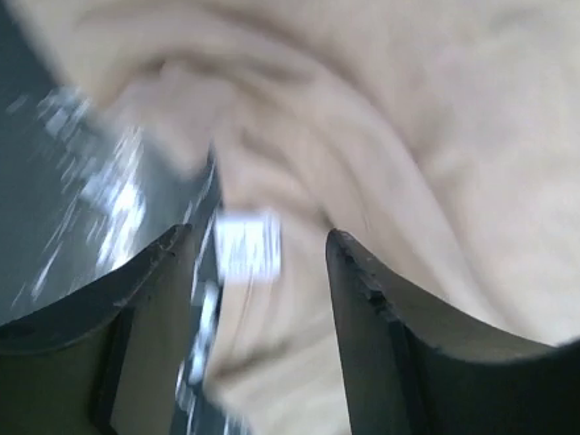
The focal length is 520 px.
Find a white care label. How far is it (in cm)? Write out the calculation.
Location: (248, 253)
Endpoints: (216, 247), (280, 247)
Apparent size = 280 - 216 = 64 px
True size: about 3.2 cm
Depth = focal length * true size / apparent size = 520 * 3.2 / 64 = 26.0 cm
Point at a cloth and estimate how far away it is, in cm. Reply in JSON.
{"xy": [421, 49], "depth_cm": 23.2}
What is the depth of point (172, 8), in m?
0.222
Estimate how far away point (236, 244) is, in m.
0.256
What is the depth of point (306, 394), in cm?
28.8
